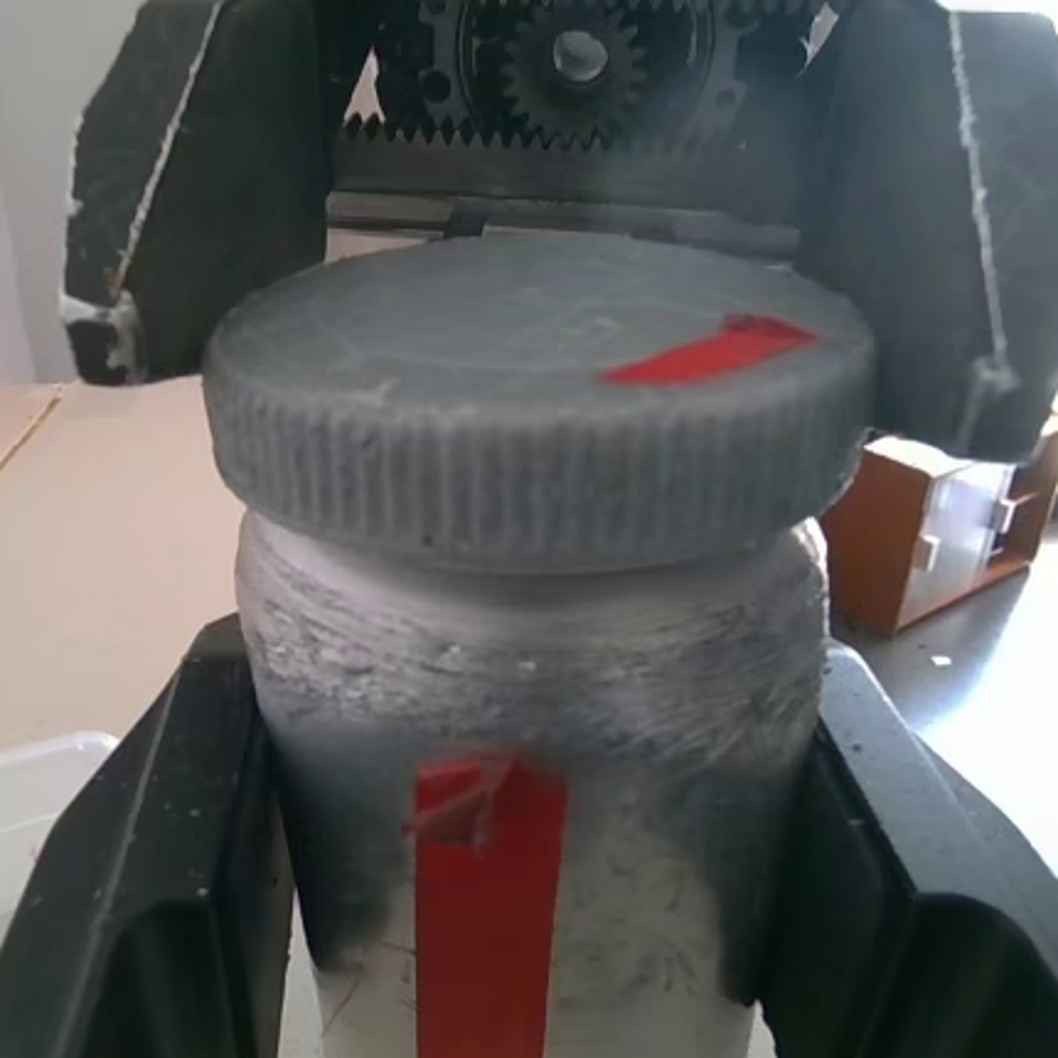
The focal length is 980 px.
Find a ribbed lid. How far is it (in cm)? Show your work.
Location: (404, 360)
Edges: (207, 402), (869, 402)
Size in pixels = 869 - 207 = 662 px
Real size ≈ 4.1 cm
Depth = focal length * real size / size in pixels = 980 * 4.1 / 662 = 6.1 cm
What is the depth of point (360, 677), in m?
0.062
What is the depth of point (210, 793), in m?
0.066
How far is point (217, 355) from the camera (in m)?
0.062
